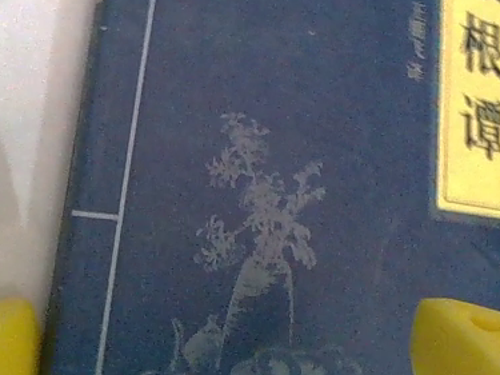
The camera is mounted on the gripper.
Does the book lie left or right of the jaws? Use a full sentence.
Aligning the TCP with the book requires a shift to the right.
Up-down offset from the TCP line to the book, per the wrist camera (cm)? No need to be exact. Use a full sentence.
To line the gripper up with the book in its own frame, it must move 2 cm up.
